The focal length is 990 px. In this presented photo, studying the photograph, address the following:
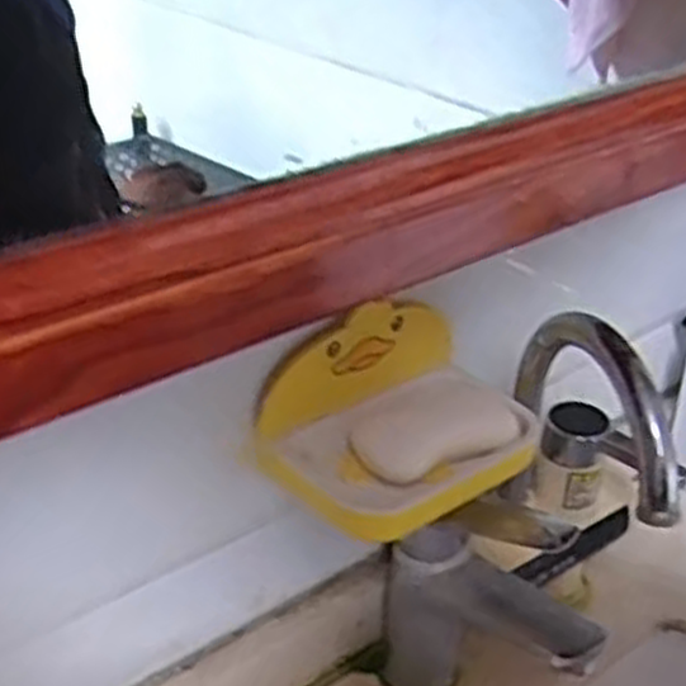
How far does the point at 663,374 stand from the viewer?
32.27 inches

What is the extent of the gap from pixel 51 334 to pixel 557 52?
3.441 feet

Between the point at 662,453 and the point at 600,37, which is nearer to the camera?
the point at 662,453

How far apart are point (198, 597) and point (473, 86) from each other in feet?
3.01

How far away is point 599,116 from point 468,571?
0.28 metres

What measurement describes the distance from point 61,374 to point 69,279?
0.03 meters

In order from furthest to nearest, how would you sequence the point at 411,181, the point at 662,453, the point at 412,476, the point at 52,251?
the point at 412,476
the point at 662,453
the point at 411,181
the point at 52,251

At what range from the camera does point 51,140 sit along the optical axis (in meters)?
0.56

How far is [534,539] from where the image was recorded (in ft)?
1.71

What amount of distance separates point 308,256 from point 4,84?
303 millimetres

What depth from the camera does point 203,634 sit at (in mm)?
565

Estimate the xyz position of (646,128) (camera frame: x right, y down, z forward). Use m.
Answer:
(0.126, -0.088, 0.413)

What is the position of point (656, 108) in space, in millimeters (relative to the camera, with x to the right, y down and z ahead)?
(129, -96, 412)

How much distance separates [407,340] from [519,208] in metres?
0.22

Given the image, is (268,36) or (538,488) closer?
(538,488)

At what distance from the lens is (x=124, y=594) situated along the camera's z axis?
511 mm

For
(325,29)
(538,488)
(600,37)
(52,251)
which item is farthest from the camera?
(325,29)

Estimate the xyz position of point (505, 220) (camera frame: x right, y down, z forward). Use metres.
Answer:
(0.061, -0.045, 0.372)

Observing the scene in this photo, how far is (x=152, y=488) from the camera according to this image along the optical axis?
49.7 centimetres

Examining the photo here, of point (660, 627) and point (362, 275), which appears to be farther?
point (660, 627)

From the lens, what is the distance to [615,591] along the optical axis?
27.56 inches

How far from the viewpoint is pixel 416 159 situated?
33.3 cm

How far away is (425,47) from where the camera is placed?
1.32 m
